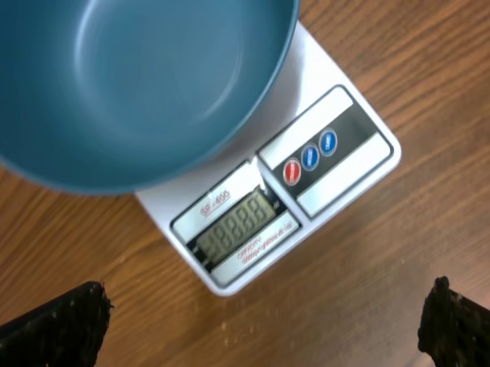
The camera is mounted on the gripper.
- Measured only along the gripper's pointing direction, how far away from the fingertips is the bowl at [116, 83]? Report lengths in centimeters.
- 13.8 cm
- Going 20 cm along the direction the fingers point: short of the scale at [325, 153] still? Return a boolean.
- false
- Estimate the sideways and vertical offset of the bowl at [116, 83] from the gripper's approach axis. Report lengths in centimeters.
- 9.4 cm left, then 3.9 cm up
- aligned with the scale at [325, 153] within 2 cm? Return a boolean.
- false
